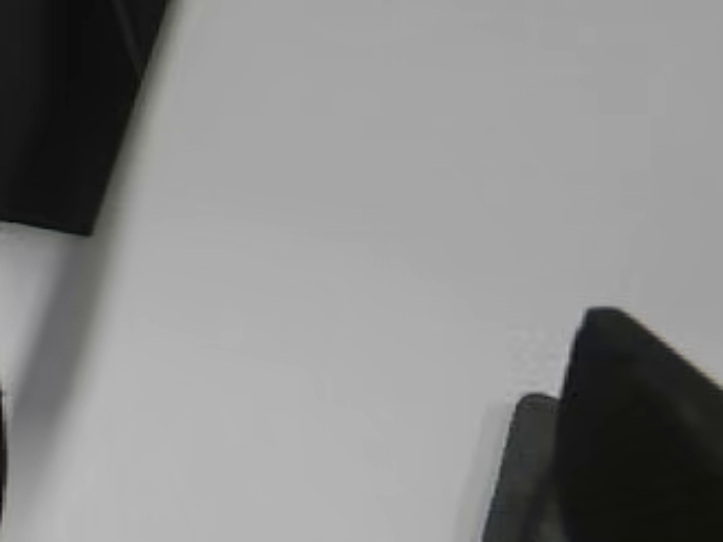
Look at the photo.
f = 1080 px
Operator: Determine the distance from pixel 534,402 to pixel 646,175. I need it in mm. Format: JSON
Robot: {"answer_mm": 128}
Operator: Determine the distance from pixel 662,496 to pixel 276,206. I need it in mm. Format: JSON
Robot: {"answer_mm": 317}
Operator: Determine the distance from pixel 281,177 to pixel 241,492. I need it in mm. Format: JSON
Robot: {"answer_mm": 127}
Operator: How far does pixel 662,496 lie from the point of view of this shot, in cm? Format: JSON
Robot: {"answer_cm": 9.9}
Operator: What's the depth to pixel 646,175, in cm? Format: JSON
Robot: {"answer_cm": 44.9}
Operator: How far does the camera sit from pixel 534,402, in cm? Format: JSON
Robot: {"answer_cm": 37.1}
